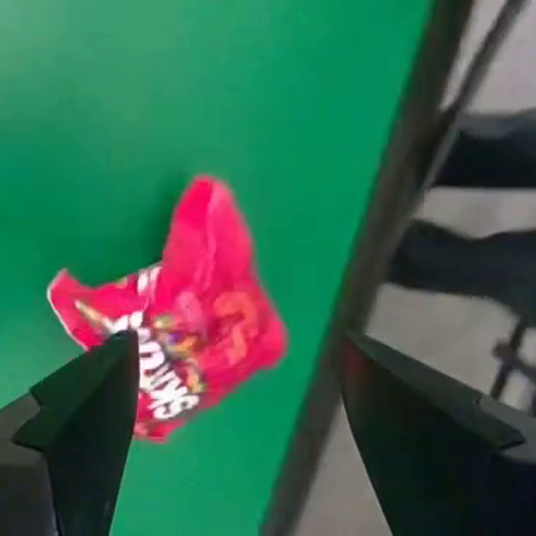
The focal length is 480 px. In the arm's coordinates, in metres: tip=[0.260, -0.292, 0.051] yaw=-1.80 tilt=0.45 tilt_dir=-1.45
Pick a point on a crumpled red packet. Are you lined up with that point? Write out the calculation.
Crumpled red packet: pixel (167, 322)
Going straight down, the gripper lands at: (185, 315)
Error right in the picture ≈ -0.006 m
Error up in the picture ≈ -0.001 m
Picture right, in the arm's axes = (cos(yaw), sin(yaw)) = (cos(-1.80), sin(-1.80)) = (-0.227, -0.974)
Picture up, in the arm's axes = (-sin(yaw), cos(yaw)) = (0.974, -0.227)
Move = error right × picture right + error up × picture up = -0.006 × (-0.227, -0.974) + (-0.001) × (0.974, -0.227) = (0.000, 0.006) m
New position = tip + move = (0.260, -0.292) + (0.000, 0.006) = (0.260, -0.286) m
Distance to move = √(0.000² + 0.006²) = 0.006 m
Lined up (within 0.02 m)? 0.006 < 0.02, so yes
